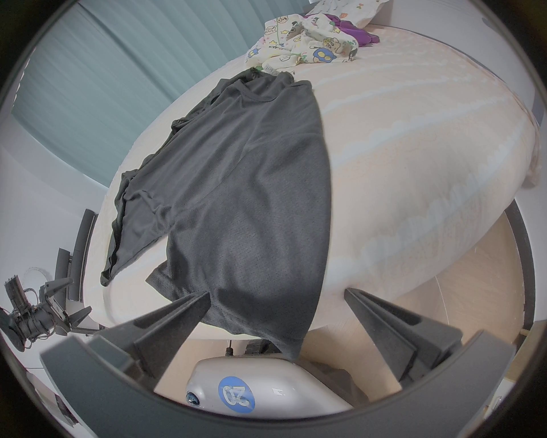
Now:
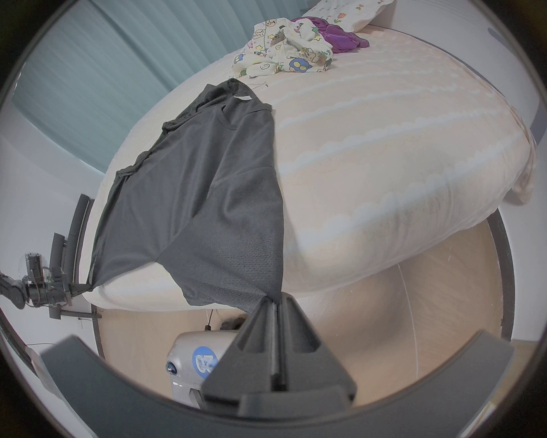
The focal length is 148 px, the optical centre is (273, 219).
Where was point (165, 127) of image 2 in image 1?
[175, 126]
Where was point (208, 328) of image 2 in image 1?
[229, 351]
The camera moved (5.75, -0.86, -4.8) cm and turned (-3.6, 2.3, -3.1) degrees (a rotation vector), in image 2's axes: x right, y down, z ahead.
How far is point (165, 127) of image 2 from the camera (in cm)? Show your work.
Same point in image 1: (175, 126)
Lens distortion: too large to triangulate
Depth by eye ≈ 31.4 cm
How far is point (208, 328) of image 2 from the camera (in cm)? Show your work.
Same point in image 1: (229, 351)
Lens distortion: too large to triangulate
Depth by eye ≈ 45.1 cm
